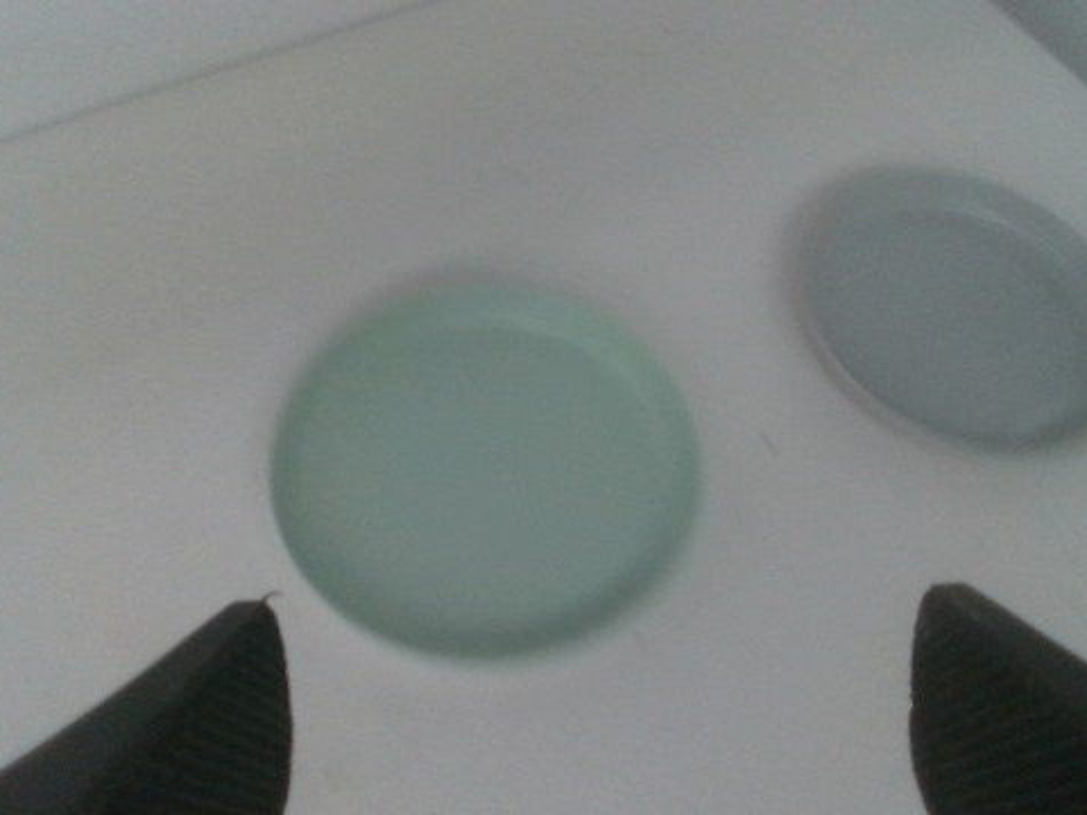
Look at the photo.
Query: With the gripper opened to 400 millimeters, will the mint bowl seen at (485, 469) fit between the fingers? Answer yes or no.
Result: Yes.
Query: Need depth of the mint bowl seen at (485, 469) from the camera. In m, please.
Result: 0.479 meters.
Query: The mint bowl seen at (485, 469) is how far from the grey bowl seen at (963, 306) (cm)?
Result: 28.8 centimeters.
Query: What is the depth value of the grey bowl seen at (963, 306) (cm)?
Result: 57.3 centimeters.
